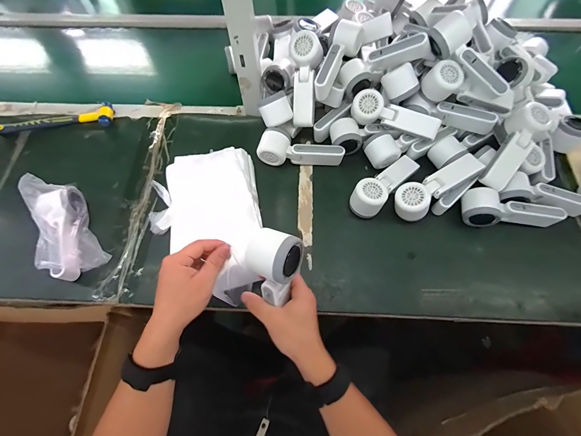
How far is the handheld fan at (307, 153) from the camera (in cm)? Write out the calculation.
Opposite edges: (259, 141), (339, 164)
Physical size ≈ 16.8 cm
Size in pixels = √((339 - 259)² + (164 - 141)²) = 83 px
Focal length ≈ 290 px
Depth = focal length · physical size / size in pixels = 290 · 16.8 / 83 = 58.7 cm
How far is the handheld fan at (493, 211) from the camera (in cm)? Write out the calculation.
Opposite edges: (460, 212), (566, 213)
Physical size ≈ 18.8 cm
Size in pixels = √((566 - 460)² + (213 - 212)²) = 106 px
Depth = focal length · physical size / size in pixels = 290 · 18.8 / 106 = 51.4 cm
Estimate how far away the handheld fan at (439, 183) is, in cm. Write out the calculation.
Opposite edges: (396, 213), (472, 155)
Physical size ≈ 17.6 cm
Size in pixels = √((472 - 396)² + (213 - 155)²) = 96 px
Depth = focal length · physical size / size in pixels = 290 · 17.6 / 96 = 53.2 cm
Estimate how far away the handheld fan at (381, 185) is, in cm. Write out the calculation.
Opposite edges: (406, 155), (354, 213)
Physical size ≈ 14.8 cm
Size in pixels = √((406 - 354)² + (213 - 155)²) = 78 px
Depth = focal length · physical size / size in pixels = 290 · 14.8 / 78 = 55.0 cm
